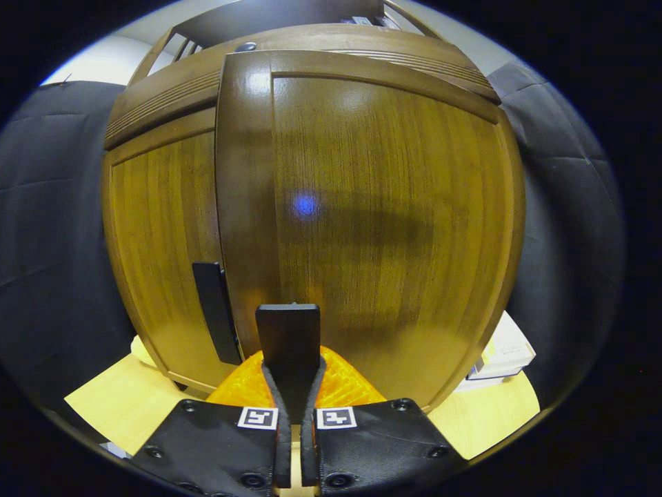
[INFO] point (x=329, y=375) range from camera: 10 cm
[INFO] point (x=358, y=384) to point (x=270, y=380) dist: 4 cm
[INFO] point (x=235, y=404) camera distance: 6 cm
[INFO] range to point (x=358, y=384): 9 cm
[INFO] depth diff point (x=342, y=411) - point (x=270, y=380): -3 cm
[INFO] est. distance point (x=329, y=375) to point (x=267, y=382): 3 cm
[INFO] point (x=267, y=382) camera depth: 9 cm
